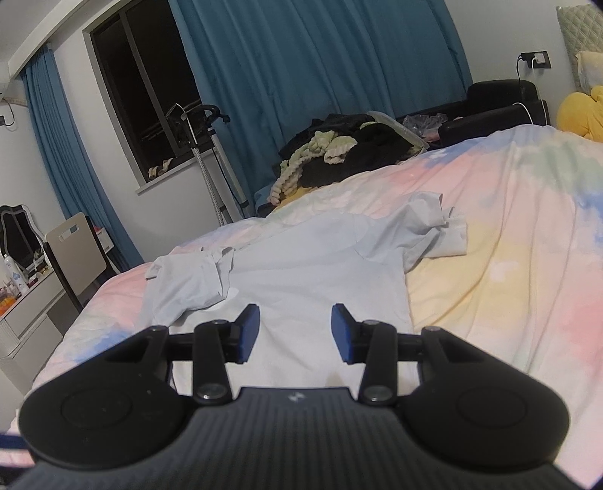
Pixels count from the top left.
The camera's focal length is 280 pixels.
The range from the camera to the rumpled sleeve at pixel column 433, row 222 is 0.3 m.
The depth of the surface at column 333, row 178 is 1.2 m.
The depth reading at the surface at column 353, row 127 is 1.3 m.
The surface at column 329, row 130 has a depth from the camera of 1.3 m.
